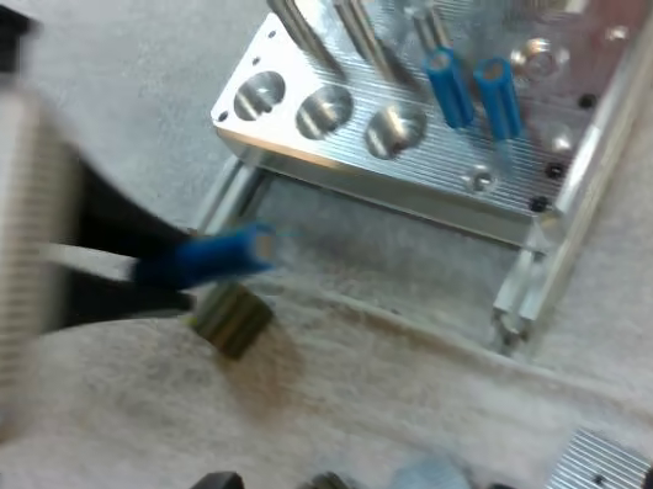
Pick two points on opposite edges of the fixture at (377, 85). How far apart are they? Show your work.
True size ≈ 25.5 cm
Edge pixels: (255, 33), (605, 183)
Size in the image = √((605 − 255)² + (183 − 33)²) = 381 px
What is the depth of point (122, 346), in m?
0.52
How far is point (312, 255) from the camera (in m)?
0.50
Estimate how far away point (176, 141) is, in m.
0.58
